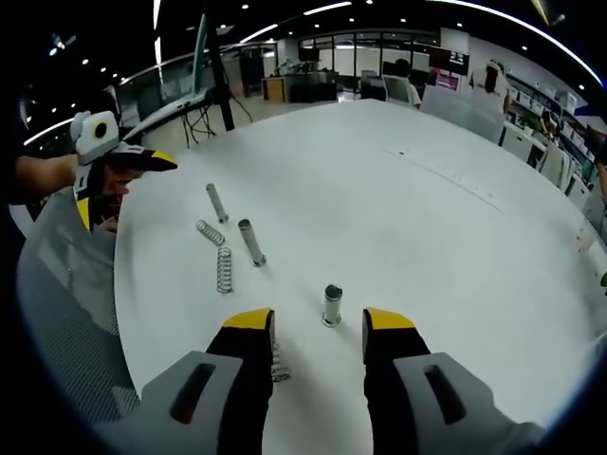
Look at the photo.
Does pixel 465,211 appear deeper in the image than the spring at pixel 278,360? (yes/no) Yes
What's the range from the camera to pixel 430,334? I need it in metres. No need to be exact. Leave out the unit. 0.14
closer to camera: pixel 195,240 or pixel 359,386? pixel 359,386
how far away is pixel 291,232 from the camera in this shot
I need it in metres. No need to be exact. Leave out the unit. 0.24
Who's farther from the camera here, pixel 330,117 or pixel 226,145? pixel 330,117
